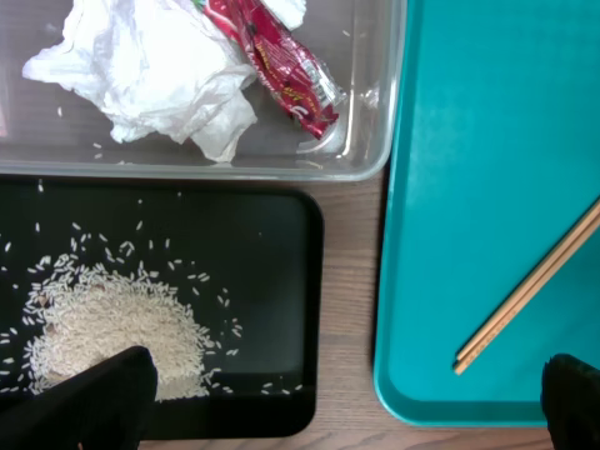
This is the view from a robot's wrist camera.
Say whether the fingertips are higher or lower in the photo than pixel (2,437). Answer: higher
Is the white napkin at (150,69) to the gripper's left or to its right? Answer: left
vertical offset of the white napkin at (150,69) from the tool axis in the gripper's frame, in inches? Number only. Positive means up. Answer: 2.0
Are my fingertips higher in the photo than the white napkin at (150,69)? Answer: no
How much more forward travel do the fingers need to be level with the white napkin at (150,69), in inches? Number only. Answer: 7.3
